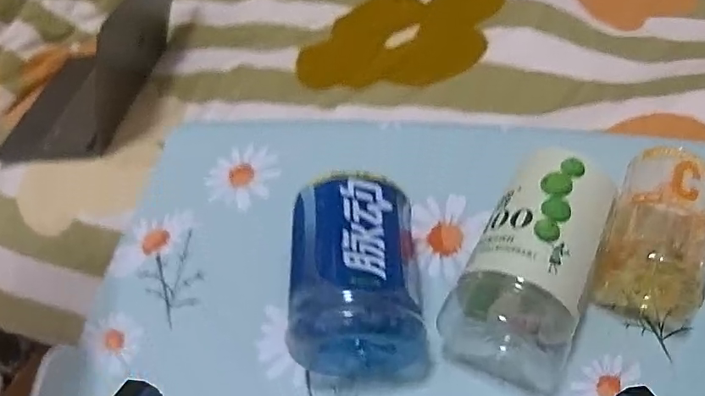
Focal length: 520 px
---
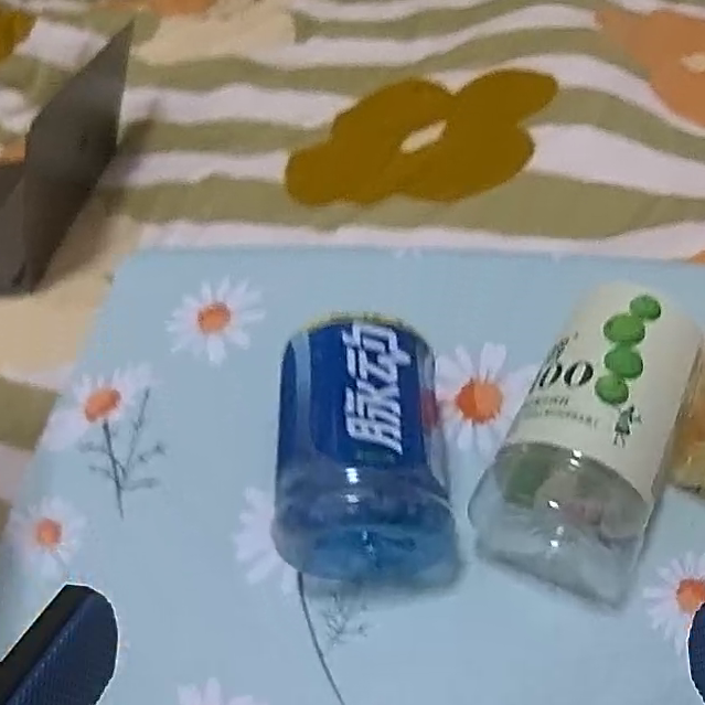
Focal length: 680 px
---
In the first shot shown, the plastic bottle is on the right.
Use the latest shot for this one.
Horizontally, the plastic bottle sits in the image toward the right.
